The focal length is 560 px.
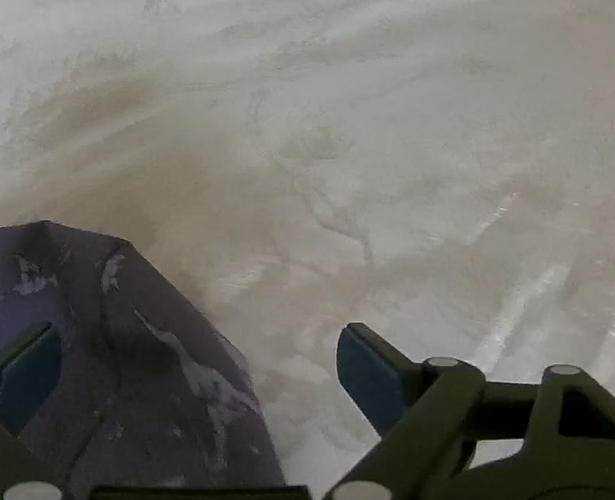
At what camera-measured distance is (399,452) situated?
72 millimetres

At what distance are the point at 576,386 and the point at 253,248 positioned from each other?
17.0 cm

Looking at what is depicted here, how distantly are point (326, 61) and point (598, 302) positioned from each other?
22.6 cm

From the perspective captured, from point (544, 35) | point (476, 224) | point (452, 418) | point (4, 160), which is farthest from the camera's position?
point (544, 35)

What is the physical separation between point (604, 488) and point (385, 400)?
5.6 centimetres

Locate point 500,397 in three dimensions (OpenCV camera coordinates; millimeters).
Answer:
(35, 26, 92)

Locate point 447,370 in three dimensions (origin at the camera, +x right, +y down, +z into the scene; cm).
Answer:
(2.7, 2.2, 10.1)

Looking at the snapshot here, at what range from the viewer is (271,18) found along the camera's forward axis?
39.8 centimetres

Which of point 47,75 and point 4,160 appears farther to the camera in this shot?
point 47,75

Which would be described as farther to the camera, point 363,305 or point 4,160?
point 4,160

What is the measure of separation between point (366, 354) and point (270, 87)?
24.5 centimetres

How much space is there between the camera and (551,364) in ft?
0.647

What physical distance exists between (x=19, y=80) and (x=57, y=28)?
9.3 cm

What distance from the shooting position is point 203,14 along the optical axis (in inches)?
16.21

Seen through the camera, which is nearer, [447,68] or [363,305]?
[363,305]

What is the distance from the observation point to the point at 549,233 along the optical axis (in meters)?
0.241

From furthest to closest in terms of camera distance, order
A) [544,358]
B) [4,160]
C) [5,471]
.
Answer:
[4,160] > [544,358] > [5,471]

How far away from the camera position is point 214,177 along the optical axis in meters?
0.274

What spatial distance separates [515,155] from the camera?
276 mm

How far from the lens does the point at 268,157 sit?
28.2 cm

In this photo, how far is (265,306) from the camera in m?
0.219

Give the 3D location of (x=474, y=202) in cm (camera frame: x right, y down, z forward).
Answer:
(8.0, -2.1, 25.6)

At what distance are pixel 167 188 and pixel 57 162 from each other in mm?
74
